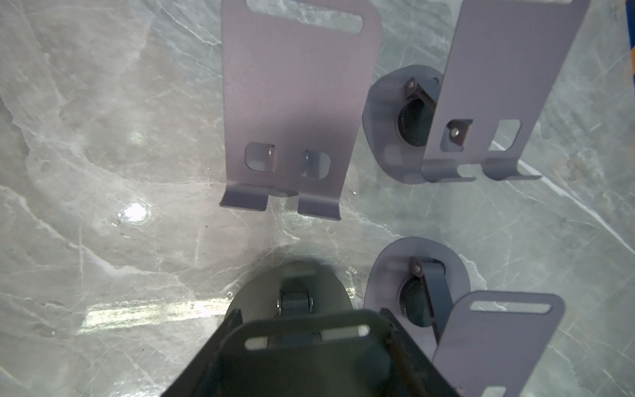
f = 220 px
If the gripper moves 2 cm in the direction it points, is it still short of the dark phone stand at (292, 286), or not? (Y/N) -> Y
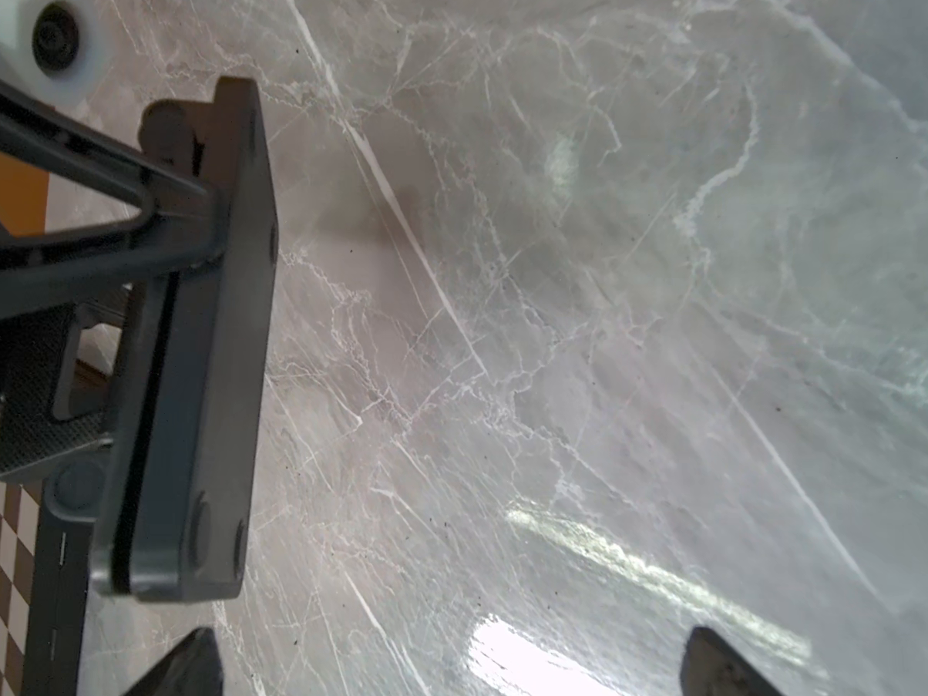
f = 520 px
If the gripper moves 5.1 cm in the direction it points, is it still short of the stand at (192, 388), or not? (Y/N) -> N
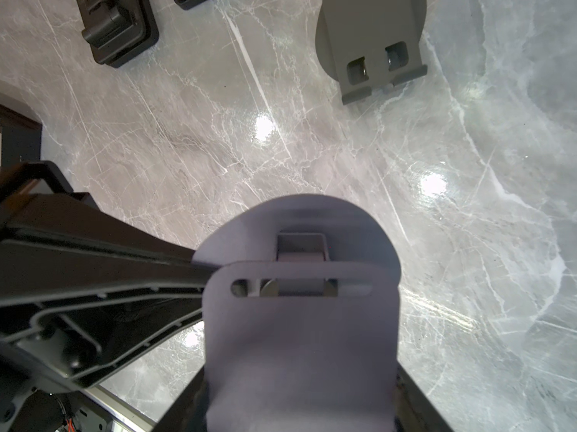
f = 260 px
If the gripper moves 20 cm in the direction it points, is it still short of the folded dark grey stand at (373, 40), or not? (Y/N) -> N
